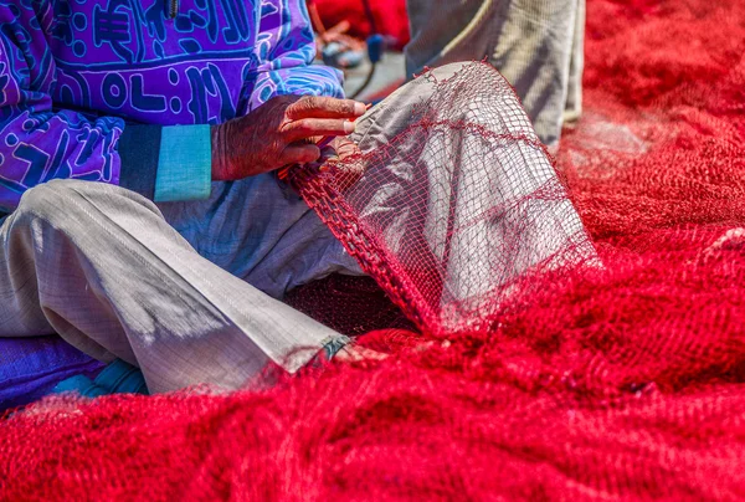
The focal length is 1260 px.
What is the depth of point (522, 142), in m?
1.586
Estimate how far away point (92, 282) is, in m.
1.416
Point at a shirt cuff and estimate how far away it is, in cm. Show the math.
Location: (184, 164)
Endpoints: (178, 200), (190, 126)
Span in the image = √((190 − 178)² + (200 − 126)²) = 75 px
Real span ≈ 9.5 cm
Depth = focal length × real span / span in the image = 1260 × 9.5 / 75 = 159.6 cm
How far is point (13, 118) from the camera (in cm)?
151.0
